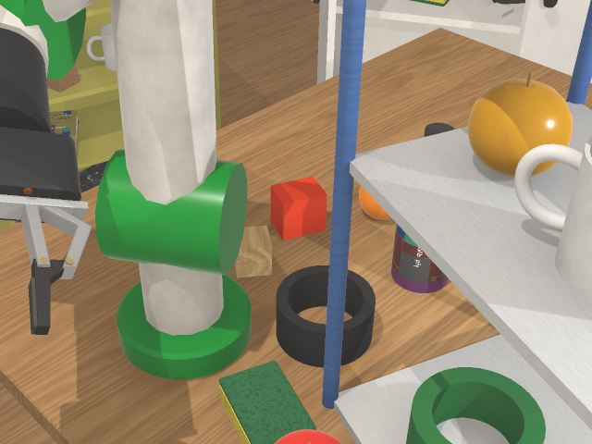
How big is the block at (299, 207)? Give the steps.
True size ≈ 6.9 cm
Opposite edges: (270, 214), (325, 202)
Size in pixels = √((325 − 270)² + (214 − 202)²) = 56 px
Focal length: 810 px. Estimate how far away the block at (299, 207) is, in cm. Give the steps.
Distance from the camera = focal length × true size / size in pixels = 810 × 6.9 / 56 = 99.8 cm
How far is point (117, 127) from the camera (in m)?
1.990
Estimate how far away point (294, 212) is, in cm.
92.9
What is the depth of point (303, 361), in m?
0.790
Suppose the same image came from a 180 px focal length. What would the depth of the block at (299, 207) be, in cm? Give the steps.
Distance from the camera = focal length × true size / size in pixels = 180 × 6.9 / 56 = 22.2 cm
